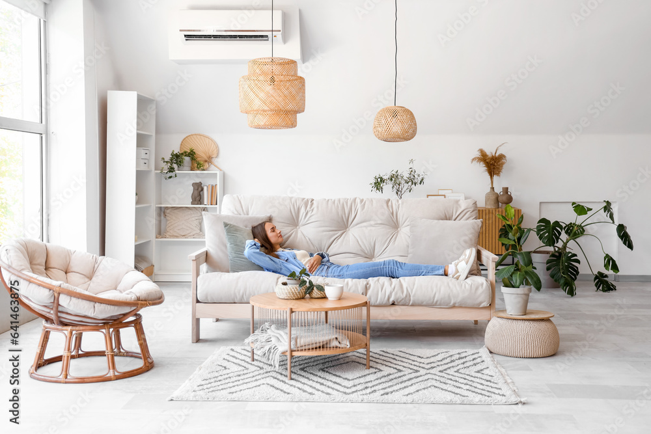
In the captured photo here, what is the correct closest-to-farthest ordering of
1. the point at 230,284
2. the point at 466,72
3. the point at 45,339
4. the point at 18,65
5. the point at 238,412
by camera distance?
the point at 238,412 → the point at 45,339 → the point at 230,284 → the point at 18,65 → the point at 466,72

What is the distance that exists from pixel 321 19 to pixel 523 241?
9.11 ft

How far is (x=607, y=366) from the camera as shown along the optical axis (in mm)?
3105

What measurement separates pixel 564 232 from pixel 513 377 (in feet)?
10.8

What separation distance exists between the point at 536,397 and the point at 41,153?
4204 millimetres

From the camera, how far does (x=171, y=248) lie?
6188mm

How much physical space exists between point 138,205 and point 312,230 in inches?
86.1

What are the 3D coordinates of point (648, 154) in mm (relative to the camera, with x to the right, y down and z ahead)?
(3556, -688, 6070)

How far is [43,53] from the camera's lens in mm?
4637

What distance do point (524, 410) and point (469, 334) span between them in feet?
4.63

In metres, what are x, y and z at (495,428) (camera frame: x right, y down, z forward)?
(0.70, 0.87, 2.28)

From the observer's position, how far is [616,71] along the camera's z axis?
215 inches

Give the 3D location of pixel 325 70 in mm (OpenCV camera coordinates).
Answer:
(-3, -1452, 5469)

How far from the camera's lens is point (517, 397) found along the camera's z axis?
2586 millimetres

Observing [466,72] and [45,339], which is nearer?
[45,339]

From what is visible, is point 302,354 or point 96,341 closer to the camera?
point 302,354

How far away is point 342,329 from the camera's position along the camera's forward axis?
10.9 ft

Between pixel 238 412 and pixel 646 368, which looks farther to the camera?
pixel 646 368

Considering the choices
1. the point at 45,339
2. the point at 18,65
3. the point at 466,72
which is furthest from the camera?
the point at 466,72

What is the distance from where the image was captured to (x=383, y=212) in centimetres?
425

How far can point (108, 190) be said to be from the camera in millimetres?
5250

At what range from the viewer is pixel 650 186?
611cm

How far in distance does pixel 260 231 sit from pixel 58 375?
1.58m
